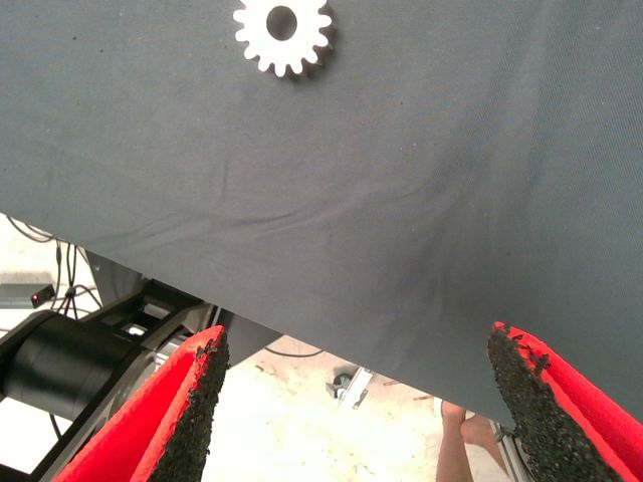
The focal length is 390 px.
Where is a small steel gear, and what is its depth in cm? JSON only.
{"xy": [286, 52], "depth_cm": 20.5}
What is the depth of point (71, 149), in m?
0.259
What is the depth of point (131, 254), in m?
0.281
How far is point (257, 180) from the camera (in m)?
0.255
